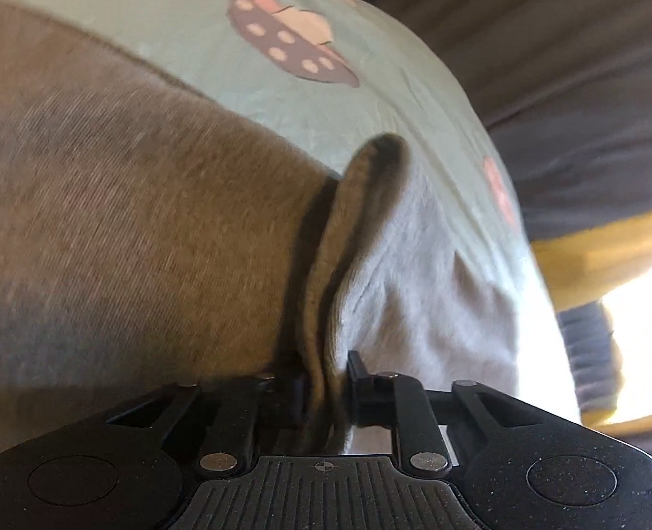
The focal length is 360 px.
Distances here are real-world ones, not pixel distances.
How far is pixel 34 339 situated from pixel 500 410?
144 mm

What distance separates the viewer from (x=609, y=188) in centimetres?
87.4

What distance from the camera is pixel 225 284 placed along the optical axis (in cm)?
13.6

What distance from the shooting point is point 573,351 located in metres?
1.119

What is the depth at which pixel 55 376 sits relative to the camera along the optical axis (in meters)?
0.091

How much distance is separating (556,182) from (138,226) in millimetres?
1235

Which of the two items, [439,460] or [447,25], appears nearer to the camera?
[439,460]

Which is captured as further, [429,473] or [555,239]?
[555,239]

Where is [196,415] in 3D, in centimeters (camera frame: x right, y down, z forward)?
(-3.4, 3.9, 8.3)

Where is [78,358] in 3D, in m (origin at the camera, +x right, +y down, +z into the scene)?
(-0.084, 0.031, 0.098)

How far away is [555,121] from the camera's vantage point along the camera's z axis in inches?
37.02

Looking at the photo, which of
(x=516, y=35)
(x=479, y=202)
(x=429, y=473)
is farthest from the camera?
(x=516, y=35)

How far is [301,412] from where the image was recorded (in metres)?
0.110

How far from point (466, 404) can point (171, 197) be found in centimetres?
12.3

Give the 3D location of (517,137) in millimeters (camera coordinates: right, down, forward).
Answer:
(653, -439, 1046)

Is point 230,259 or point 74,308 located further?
point 230,259

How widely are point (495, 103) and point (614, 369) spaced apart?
1092mm

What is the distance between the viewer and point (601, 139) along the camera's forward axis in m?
0.843

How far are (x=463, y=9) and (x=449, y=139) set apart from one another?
1.128 meters

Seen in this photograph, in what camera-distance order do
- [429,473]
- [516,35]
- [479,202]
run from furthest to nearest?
[516,35], [479,202], [429,473]

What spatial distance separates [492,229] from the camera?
41.4 cm

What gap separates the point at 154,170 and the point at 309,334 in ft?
0.283

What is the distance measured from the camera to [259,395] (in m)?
0.091
